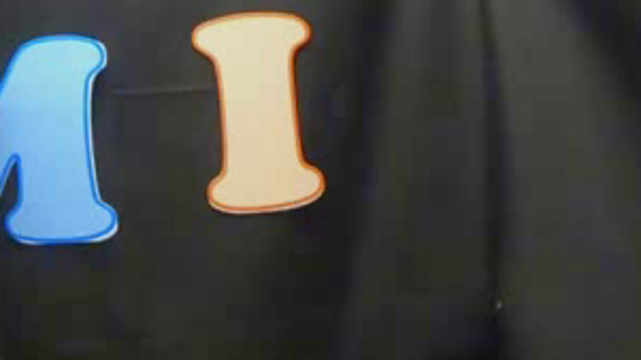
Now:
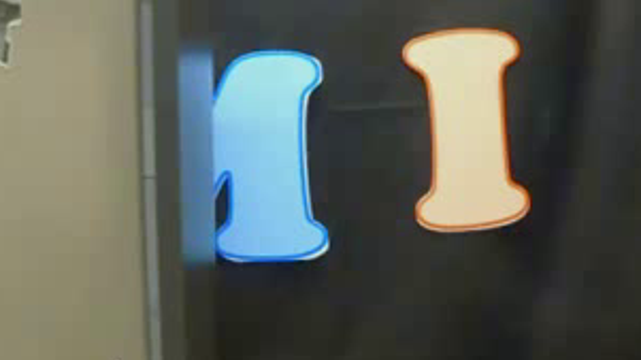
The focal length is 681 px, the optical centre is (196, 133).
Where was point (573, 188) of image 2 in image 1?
[373, 170]
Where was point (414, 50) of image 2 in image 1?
[203, 34]
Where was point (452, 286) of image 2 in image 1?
[248, 268]
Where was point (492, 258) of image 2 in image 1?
[289, 240]
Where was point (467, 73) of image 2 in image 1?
[257, 56]
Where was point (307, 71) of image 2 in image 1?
[93, 55]
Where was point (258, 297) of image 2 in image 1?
[53, 281]
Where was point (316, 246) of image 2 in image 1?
[105, 228]
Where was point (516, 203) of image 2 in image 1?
[310, 184]
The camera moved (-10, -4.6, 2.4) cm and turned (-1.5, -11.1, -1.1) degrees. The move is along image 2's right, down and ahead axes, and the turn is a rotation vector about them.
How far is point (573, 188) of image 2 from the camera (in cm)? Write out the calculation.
Match in image 1: (373, 170)
Lens distortion: too large to triangulate
Depth: about 79.2 cm
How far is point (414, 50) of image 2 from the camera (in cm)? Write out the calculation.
Match in image 1: (203, 34)
Lens distortion: too large to triangulate
Depth: about 81.8 cm
